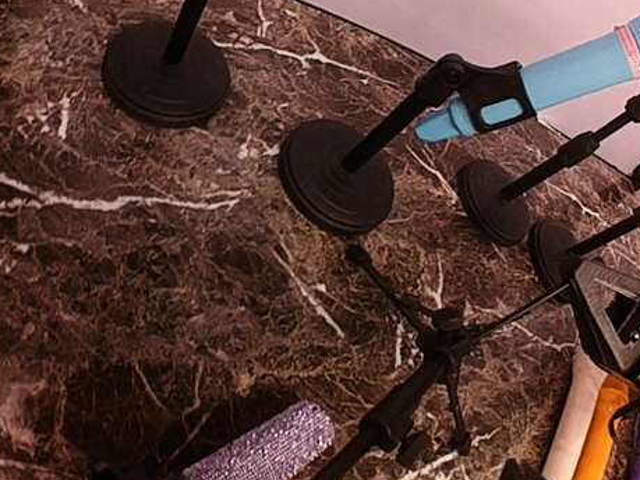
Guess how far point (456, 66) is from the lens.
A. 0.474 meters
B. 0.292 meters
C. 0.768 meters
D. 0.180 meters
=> B
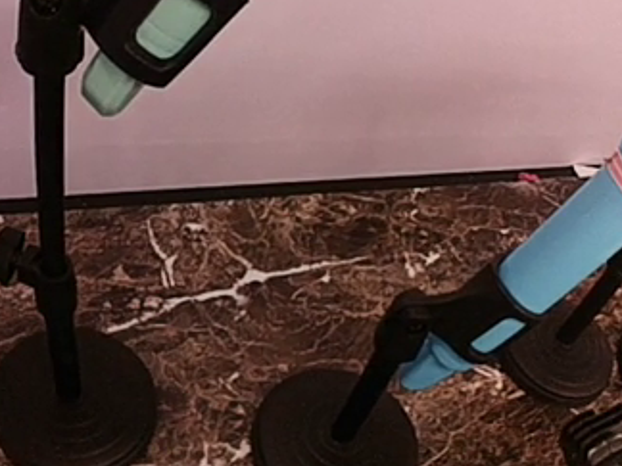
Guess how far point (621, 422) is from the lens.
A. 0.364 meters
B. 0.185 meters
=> B
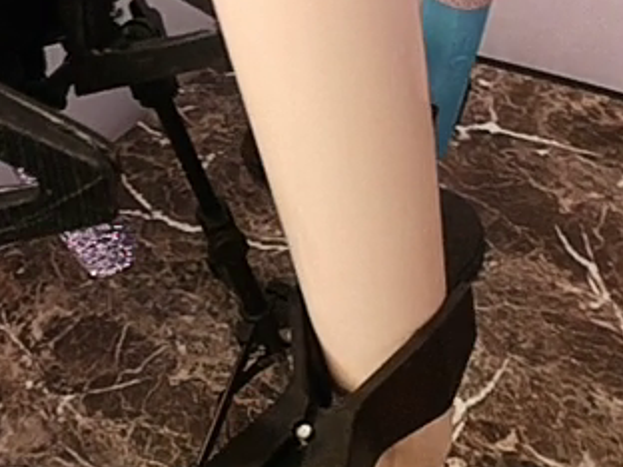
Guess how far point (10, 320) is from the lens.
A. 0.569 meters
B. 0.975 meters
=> A
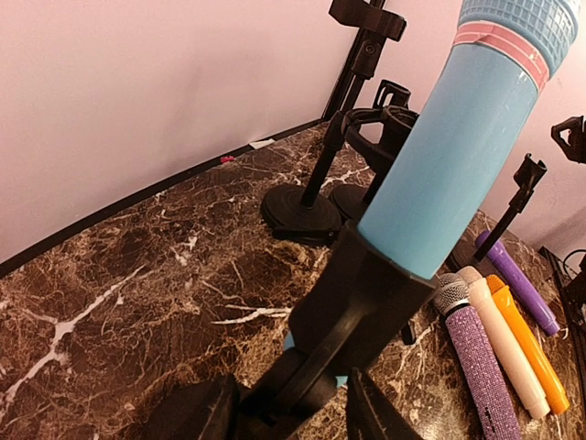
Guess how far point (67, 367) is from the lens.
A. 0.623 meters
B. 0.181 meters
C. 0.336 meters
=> B
